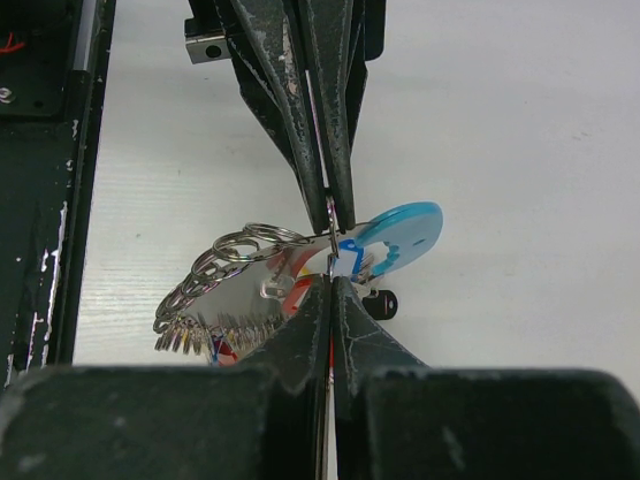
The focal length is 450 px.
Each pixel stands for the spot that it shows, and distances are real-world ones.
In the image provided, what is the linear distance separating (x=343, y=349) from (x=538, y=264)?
346 millimetres

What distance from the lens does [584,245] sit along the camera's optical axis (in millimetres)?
397

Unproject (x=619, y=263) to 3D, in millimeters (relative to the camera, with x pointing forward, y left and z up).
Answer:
(398, -275, -21)

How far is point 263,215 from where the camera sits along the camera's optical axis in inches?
13.58

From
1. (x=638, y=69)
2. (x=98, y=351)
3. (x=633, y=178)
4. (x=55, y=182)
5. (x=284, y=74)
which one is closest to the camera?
(x=284, y=74)

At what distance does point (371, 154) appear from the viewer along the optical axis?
387 millimetres

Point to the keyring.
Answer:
[333, 238]

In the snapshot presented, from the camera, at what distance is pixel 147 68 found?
37.3 cm

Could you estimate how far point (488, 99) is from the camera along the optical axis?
440 mm

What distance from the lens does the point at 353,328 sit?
9.7cm

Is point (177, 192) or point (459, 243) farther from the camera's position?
point (459, 243)

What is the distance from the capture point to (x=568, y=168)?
16.84 inches

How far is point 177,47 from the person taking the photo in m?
0.387

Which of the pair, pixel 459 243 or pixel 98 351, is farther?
pixel 459 243

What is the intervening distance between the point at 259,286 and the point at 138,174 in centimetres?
20.7

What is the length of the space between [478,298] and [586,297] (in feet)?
0.344

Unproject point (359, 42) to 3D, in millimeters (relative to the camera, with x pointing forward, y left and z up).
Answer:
(156, -14, 69)

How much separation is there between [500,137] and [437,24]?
145 mm
